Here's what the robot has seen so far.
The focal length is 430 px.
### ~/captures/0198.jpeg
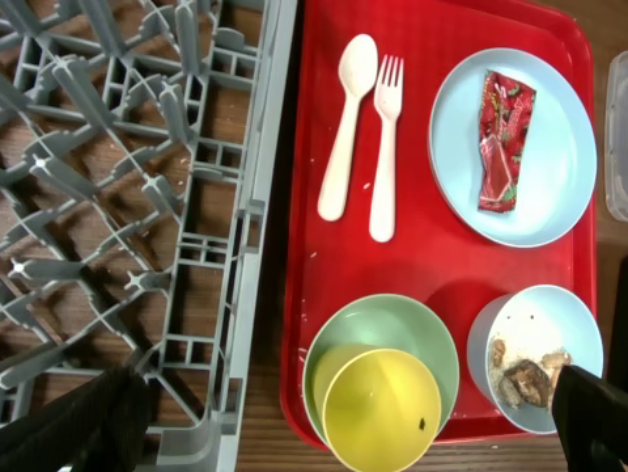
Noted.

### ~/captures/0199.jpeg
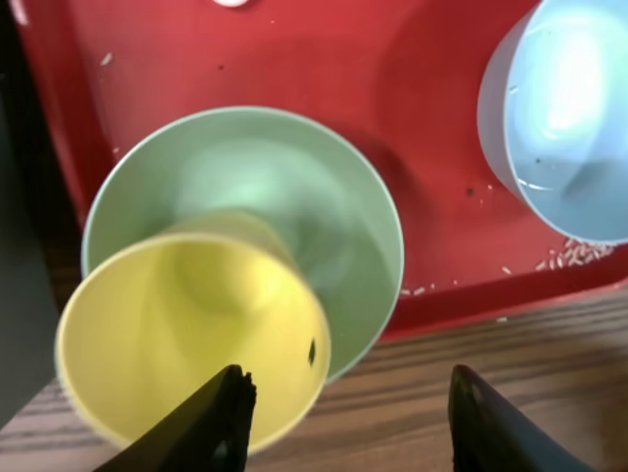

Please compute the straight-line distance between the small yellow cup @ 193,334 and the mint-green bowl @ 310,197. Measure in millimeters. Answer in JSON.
{"result_mm": 79}
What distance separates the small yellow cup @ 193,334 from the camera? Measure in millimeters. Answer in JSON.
{"result_mm": 185}
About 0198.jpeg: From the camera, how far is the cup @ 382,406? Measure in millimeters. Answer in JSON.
{"result_mm": 310}
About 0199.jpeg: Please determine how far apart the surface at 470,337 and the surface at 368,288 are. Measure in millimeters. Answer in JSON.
{"result_mm": 93}
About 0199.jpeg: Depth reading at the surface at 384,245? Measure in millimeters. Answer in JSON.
{"result_mm": 175}
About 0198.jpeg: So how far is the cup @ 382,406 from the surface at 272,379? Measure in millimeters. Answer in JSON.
{"result_mm": 85}
